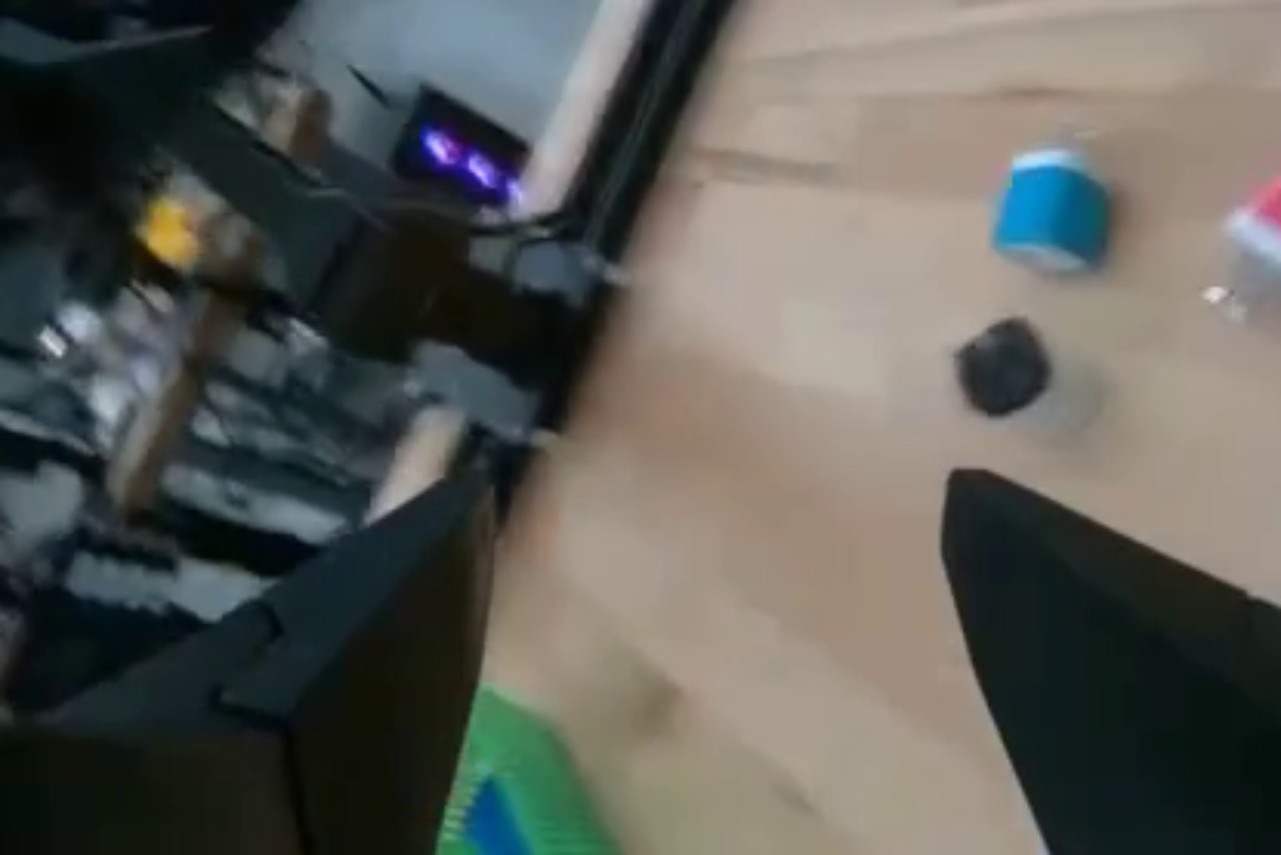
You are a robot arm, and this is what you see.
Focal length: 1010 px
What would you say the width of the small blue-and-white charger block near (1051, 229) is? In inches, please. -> About 1.4 inches
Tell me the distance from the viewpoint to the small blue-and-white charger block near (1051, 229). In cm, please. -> About 34.2 centimetres
